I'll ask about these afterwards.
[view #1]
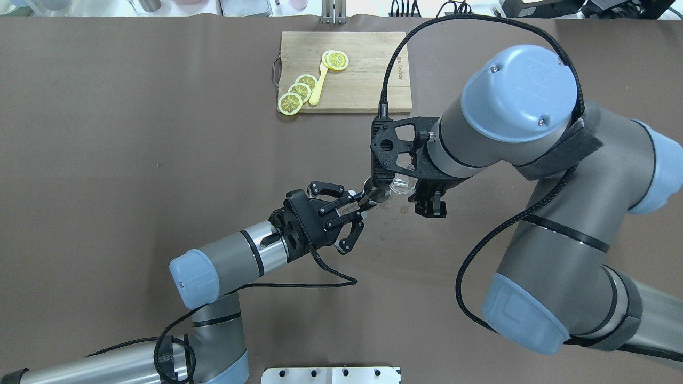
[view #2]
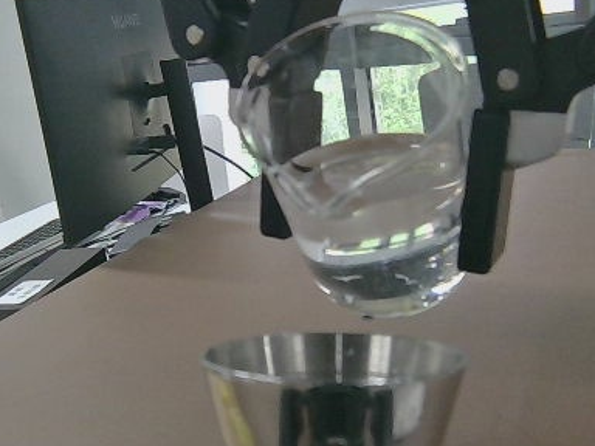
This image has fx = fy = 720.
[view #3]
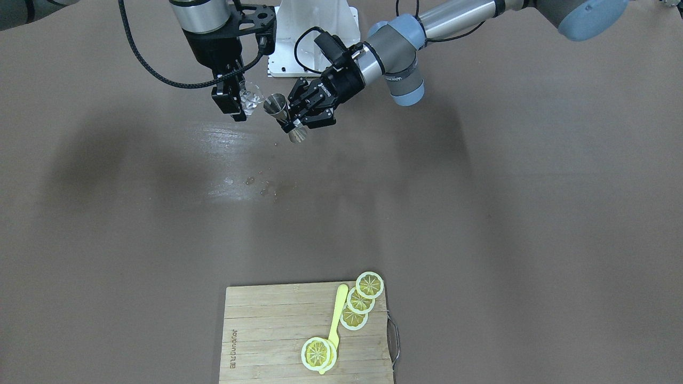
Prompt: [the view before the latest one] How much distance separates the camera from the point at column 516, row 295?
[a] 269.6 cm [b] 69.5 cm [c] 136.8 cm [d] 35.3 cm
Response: b

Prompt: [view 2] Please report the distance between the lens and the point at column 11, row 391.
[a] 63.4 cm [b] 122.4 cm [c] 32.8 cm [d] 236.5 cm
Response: a

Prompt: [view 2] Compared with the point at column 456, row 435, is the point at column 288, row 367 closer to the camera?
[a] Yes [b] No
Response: a

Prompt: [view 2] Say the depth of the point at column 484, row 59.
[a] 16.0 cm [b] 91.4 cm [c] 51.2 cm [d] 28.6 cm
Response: a

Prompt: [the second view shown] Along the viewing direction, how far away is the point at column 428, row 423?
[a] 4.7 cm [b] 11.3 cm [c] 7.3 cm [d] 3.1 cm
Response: b

